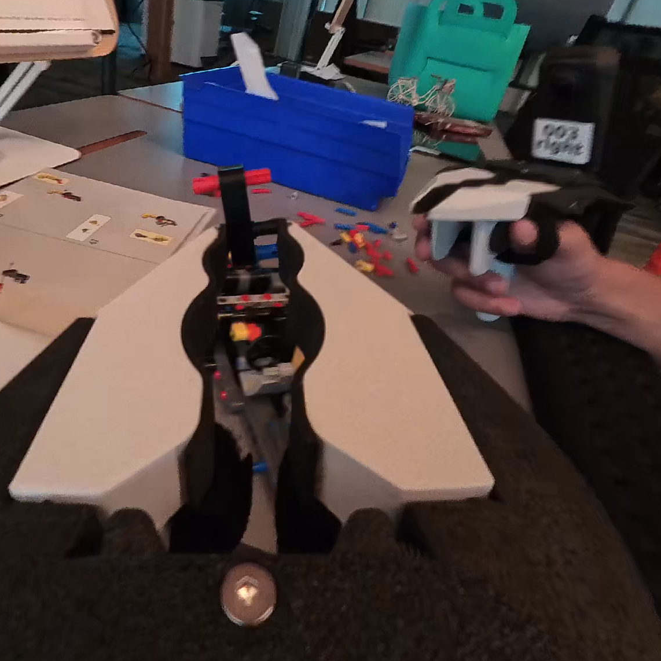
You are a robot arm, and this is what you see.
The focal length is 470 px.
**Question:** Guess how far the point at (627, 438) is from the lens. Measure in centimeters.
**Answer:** 31.6cm

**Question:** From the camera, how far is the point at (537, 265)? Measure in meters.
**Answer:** 0.365m

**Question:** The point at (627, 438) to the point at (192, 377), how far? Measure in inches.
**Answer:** 12.2in

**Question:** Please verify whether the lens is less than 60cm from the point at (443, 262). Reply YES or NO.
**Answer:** YES

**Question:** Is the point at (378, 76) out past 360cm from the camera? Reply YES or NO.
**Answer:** NO

